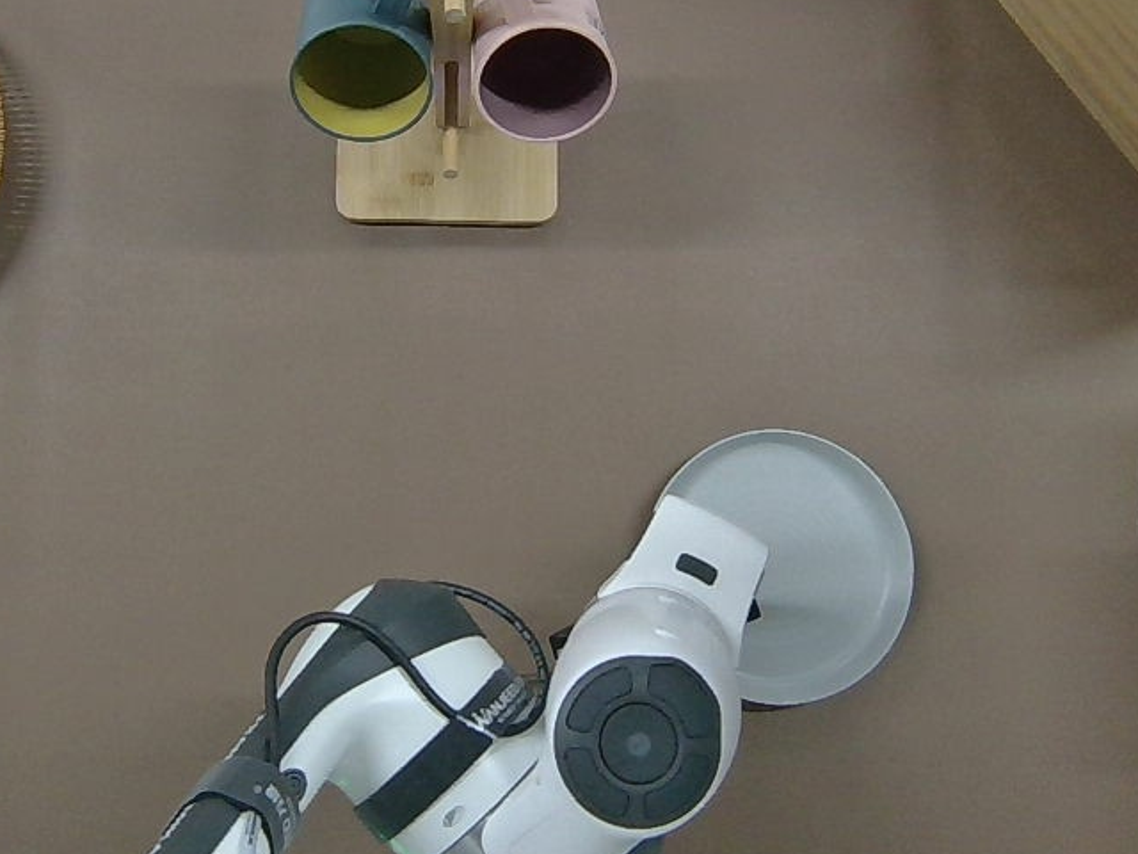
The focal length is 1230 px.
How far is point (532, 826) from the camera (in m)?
0.519
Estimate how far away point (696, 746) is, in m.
0.499
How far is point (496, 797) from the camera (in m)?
0.541
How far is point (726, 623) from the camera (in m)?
0.635
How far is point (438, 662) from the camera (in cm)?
56.0
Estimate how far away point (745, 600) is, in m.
0.641
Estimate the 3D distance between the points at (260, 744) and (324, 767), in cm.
3.2
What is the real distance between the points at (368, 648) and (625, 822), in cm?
13.4
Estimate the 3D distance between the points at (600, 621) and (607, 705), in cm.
6.0
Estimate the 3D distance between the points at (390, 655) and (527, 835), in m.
0.096
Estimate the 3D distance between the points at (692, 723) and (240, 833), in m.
0.183
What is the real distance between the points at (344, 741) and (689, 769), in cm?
14.7
